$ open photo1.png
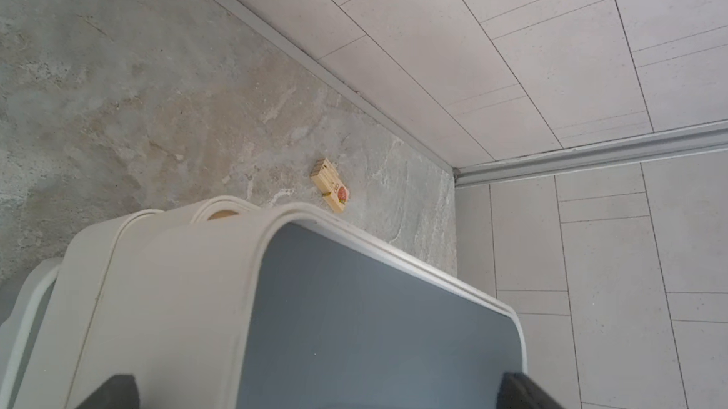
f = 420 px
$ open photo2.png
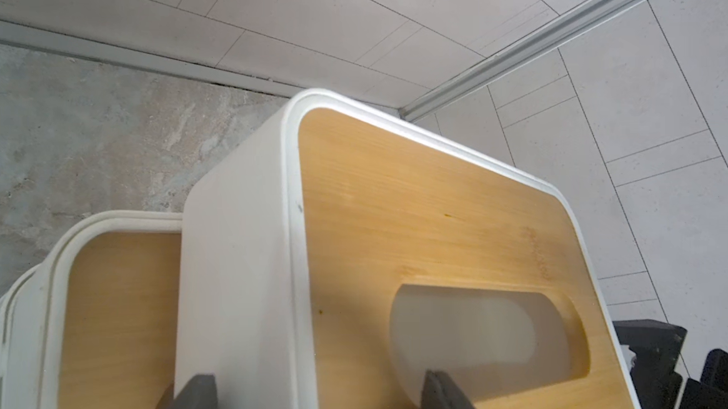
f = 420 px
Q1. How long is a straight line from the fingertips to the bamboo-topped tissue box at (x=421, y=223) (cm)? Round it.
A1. 5

